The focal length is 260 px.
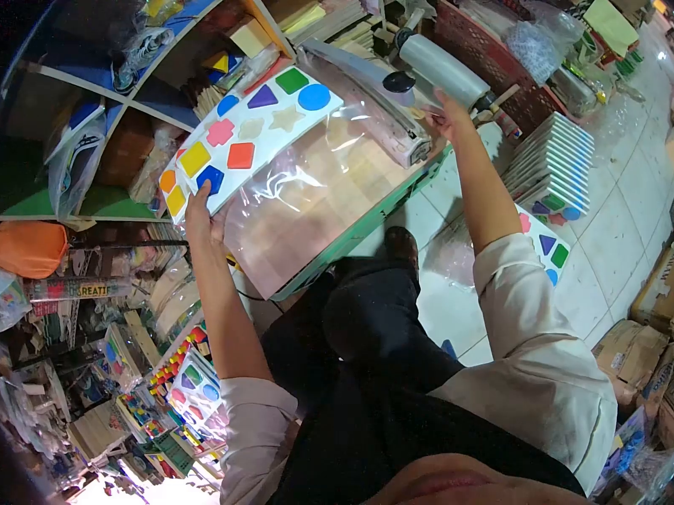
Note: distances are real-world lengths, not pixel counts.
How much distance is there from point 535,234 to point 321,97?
609mm

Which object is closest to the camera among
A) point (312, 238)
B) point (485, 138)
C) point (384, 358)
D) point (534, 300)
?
point (534, 300)

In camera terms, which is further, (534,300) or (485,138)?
(485,138)

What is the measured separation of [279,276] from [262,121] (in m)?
0.36

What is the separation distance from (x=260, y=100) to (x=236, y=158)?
0.13 metres

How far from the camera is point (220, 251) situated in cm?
37.8

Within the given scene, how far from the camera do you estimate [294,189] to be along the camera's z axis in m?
0.57

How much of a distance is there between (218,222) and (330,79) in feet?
1.28

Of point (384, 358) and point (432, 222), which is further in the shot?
point (432, 222)

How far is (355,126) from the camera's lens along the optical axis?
0.54 meters

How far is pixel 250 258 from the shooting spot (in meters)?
0.62

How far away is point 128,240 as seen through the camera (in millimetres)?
779

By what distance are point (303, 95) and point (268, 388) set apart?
469mm

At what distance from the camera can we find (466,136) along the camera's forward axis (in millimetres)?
370

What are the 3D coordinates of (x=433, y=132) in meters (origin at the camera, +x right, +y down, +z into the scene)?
(0.208, -0.267, 0.498)

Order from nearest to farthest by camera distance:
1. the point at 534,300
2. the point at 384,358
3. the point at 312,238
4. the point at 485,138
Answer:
the point at 534,300 < the point at 384,358 < the point at 312,238 < the point at 485,138

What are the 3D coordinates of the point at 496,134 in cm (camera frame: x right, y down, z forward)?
(56.1, -42.7, 72.6)

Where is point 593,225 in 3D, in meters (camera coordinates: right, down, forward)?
(1.010, -0.114, 0.640)

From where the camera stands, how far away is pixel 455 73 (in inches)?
21.78

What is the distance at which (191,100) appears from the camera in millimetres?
566

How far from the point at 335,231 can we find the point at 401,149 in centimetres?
22.9

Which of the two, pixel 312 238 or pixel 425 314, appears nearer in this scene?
pixel 312 238

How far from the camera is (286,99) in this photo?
15.94 inches
